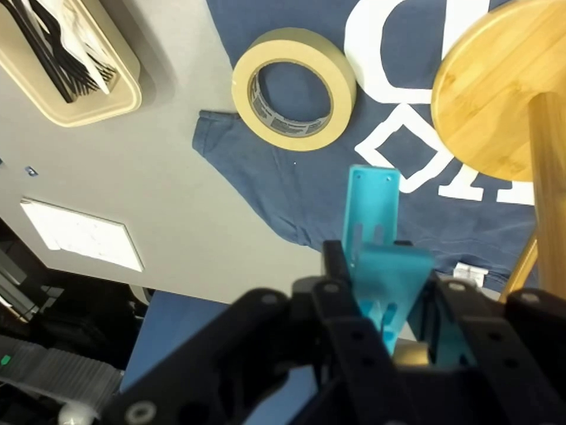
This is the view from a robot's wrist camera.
The photo places the blue clip at x=392, y=271 at a depth of fourteen centimetres.
The photo places the wooden stand at x=549, y=138 at a depth of twenty-eight centimetres.
The photo places the spot at pixel x=227, y=289 at a depth of seventy-eight centimetres.
